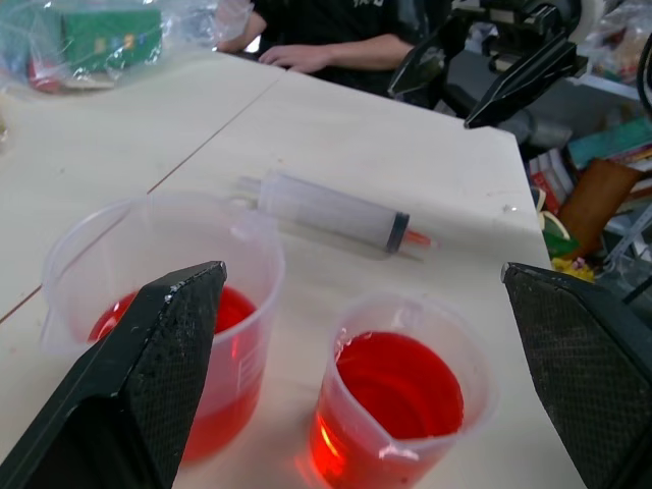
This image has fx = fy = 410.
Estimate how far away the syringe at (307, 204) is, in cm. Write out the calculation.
Actual size ≈ 18.7 cm
Opposite edges: (238, 182), (430, 243)
Size in pixels = √((430 − 238)² + (243 − 182)²) = 201 px
Depth = focal length × actual size / size in pixels = 410 × 18.7 / 201 = 38.1 cm
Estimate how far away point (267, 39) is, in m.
1.00
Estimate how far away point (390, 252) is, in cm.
33.8
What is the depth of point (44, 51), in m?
0.42
